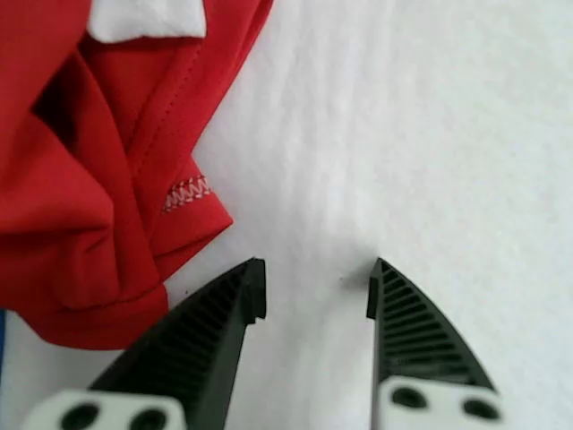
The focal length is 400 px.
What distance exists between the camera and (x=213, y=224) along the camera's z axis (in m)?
0.121

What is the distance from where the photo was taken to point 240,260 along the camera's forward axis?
13.1 cm

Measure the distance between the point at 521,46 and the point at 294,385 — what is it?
0.120 metres

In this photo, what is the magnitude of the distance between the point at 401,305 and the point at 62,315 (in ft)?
0.328

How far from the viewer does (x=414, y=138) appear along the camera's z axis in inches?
4.59

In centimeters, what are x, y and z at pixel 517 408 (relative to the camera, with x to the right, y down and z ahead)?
(6.9, 5.7, 12.1)

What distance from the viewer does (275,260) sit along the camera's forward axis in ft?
0.422

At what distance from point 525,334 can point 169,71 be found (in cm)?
12.6

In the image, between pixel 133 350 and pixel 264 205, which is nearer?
pixel 133 350

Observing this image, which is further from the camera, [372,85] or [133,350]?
[372,85]

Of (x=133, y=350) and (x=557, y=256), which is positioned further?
(x=557, y=256)

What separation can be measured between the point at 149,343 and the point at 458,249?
0.287 feet

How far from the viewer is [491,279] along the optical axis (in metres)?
0.118

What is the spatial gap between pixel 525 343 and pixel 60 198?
13.1cm

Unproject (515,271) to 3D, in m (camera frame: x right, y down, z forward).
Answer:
(0.065, 0.016, 0.116)

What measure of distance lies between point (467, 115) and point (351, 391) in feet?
0.298

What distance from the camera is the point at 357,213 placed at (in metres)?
0.122

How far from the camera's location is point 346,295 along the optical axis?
0.126m

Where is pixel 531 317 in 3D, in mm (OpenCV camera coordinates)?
(70, 29, 117)

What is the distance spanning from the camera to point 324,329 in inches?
5.06

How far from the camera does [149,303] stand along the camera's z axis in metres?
0.128
